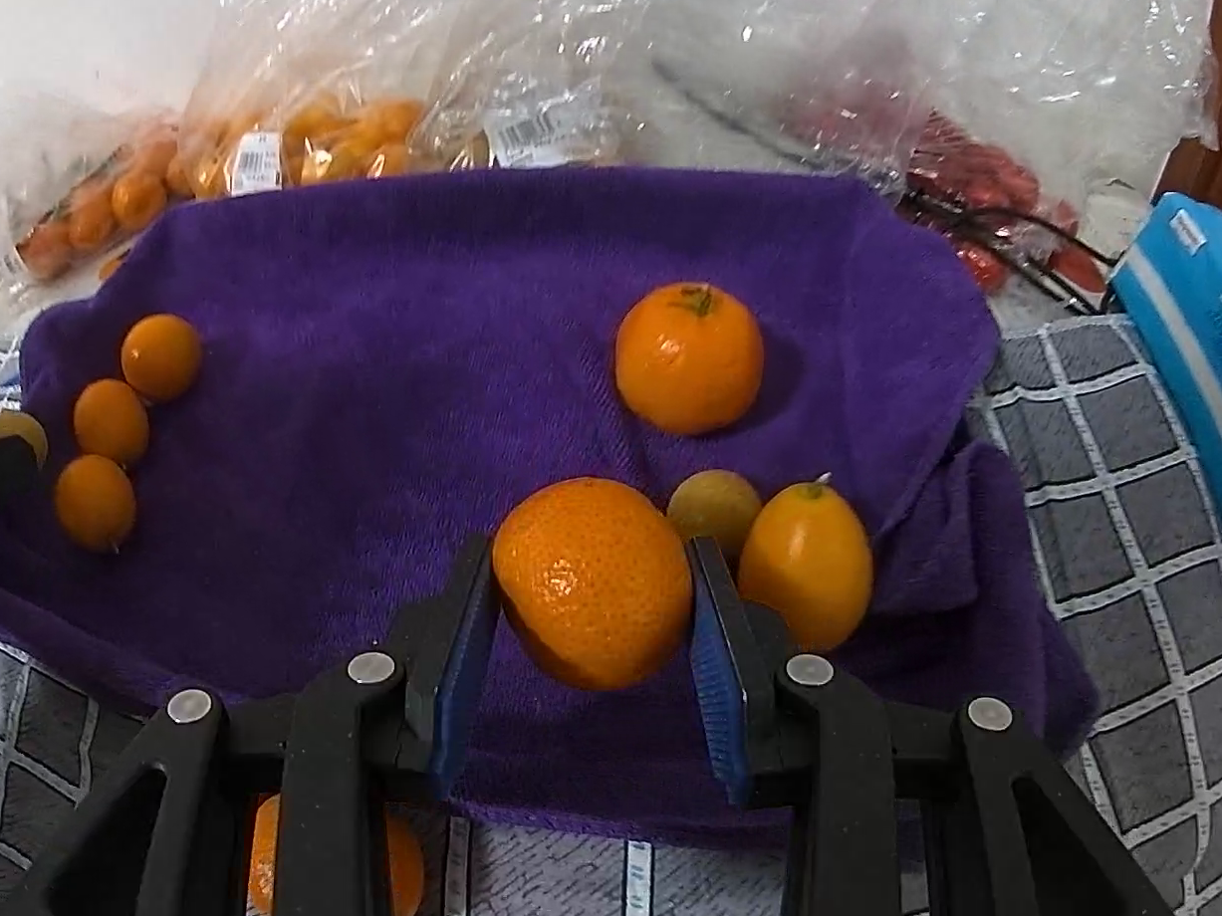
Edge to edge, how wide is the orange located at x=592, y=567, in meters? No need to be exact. 0.03 m.
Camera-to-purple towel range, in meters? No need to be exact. 0.21 m.
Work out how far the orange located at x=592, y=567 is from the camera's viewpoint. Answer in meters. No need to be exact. 0.10 m.
